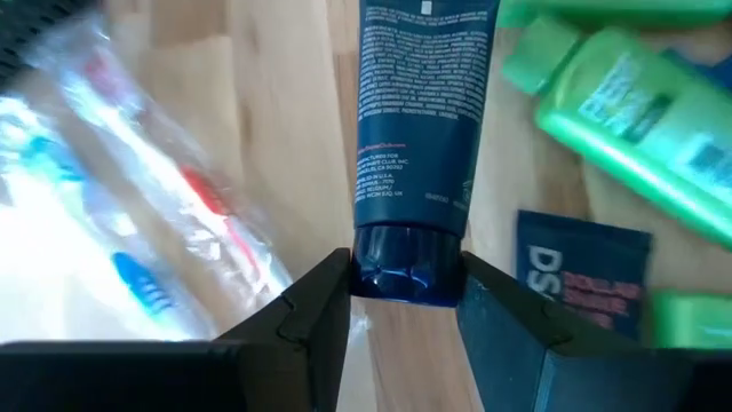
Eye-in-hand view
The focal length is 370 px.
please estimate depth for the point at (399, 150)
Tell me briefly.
Roughly 93 mm from the viewpoint.
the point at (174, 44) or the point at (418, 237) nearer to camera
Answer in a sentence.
I'd say the point at (418, 237).
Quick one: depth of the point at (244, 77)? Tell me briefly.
Somewhere near 158 mm.
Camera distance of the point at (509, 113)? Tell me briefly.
139 mm from the camera.
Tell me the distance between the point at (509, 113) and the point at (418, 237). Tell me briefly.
Around 78 mm, point to point.
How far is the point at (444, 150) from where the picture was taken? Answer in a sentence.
Its depth is about 91 mm.
